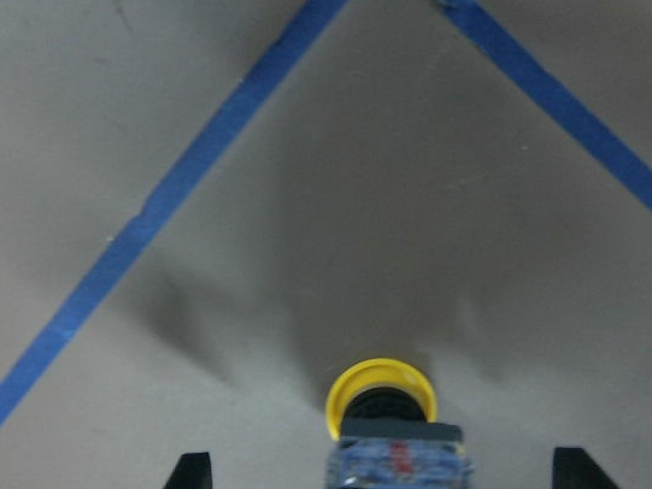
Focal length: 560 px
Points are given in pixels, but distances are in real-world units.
how far away is the point at (x=119, y=396) from the point at (x=194, y=65)
12.0cm

Can you tell how far the point at (x=194, y=65) is from the camera?
18.6cm

The point at (x=399, y=386) — depth?
19.5cm

the depth at the point at (x=301, y=286)?
19.5cm

How far from the camera would you say the point at (x=526, y=15) is?
18.1cm

What's the distance from my viewpoint to the point at (x=124, y=86)?
18.7cm

I want to know how far the point at (x=188, y=19) is from the camera.
18.4cm

